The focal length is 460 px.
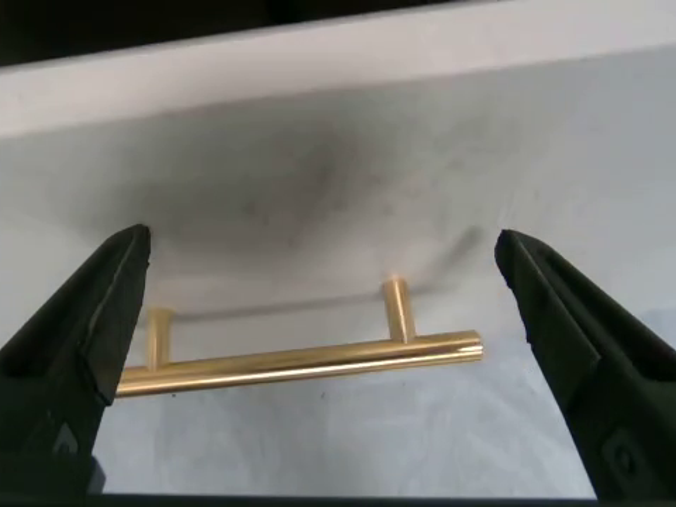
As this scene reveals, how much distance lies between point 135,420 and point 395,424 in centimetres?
34.7

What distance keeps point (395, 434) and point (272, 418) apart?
0.15 meters

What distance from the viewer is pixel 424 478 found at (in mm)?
560

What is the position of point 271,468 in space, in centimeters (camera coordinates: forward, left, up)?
(57.2, 8.5, -26.9)

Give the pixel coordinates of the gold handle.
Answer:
[302,362]

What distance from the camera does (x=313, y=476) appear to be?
0.56m

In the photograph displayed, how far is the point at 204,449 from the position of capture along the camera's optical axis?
58.4cm

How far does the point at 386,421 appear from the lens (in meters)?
0.58

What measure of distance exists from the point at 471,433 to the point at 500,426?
3.6 cm

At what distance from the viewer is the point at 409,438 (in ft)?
1.89

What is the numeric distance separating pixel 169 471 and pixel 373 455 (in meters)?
0.26

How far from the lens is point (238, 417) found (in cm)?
59.5

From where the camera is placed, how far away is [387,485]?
0.56 metres

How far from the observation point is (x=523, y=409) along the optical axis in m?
0.58

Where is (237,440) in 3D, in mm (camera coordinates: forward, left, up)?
(585, 130, -241)
